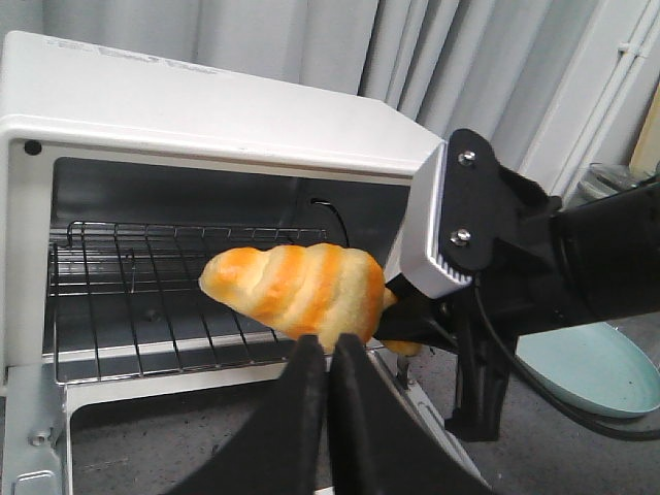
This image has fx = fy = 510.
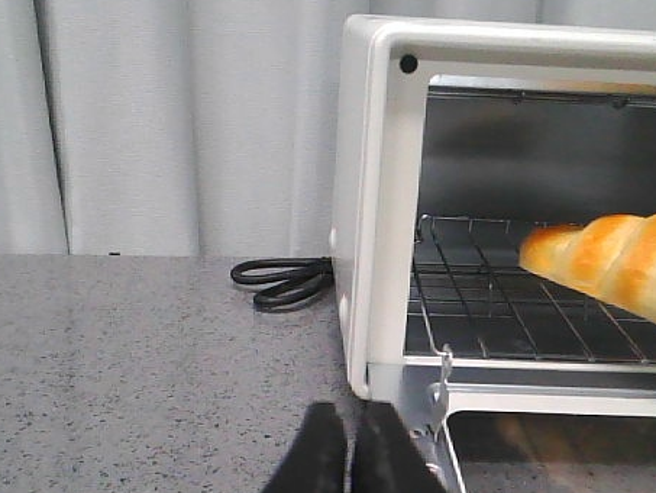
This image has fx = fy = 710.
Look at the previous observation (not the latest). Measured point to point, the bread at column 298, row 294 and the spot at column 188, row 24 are 39.2 cm apart.
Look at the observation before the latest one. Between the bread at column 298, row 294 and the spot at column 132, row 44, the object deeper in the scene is the spot at column 132, row 44.
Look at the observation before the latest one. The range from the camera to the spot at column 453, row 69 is 77.5 cm.
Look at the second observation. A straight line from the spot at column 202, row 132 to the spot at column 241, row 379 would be 25.3 cm long.
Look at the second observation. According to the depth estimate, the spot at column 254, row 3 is 56.8 cm from the camera.
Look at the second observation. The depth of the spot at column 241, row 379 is 42.7 cm.
